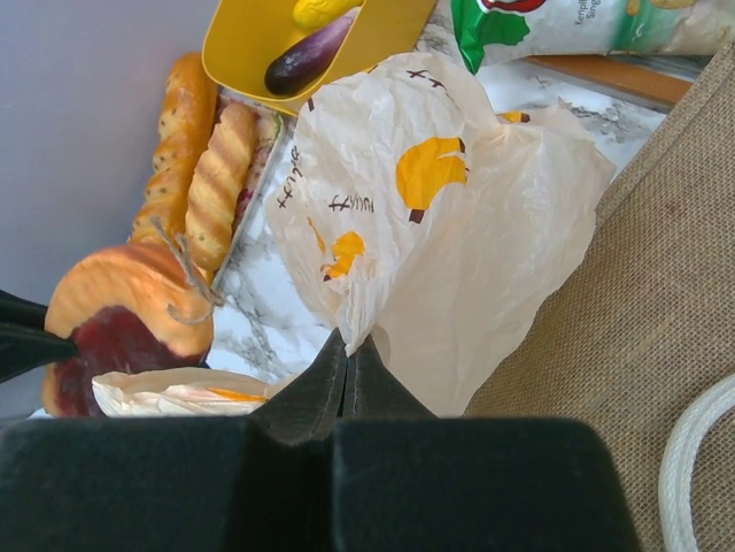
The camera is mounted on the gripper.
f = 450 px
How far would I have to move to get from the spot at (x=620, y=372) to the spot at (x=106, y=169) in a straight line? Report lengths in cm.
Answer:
69.6
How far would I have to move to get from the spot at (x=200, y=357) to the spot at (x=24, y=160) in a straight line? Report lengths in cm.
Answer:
55.4
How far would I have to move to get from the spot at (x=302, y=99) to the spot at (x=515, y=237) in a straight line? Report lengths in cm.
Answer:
34.3
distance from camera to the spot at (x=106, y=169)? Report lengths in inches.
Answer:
25.7
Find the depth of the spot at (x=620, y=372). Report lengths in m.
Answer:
0.244
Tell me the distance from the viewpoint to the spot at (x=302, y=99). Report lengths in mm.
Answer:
443
